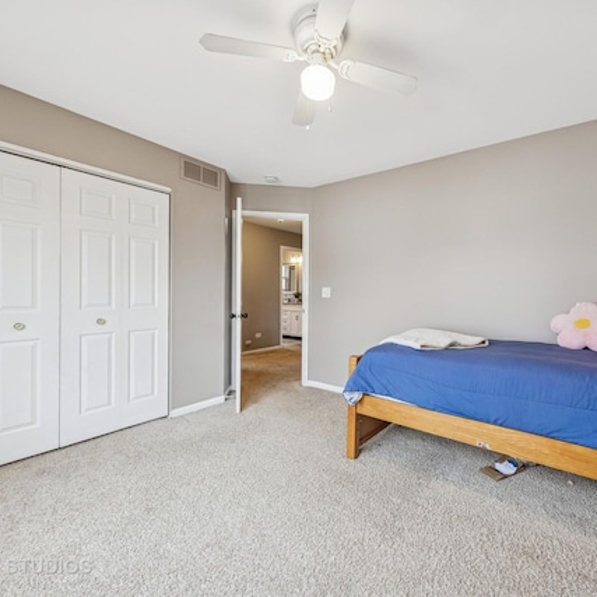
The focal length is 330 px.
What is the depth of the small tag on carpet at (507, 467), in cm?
203.9
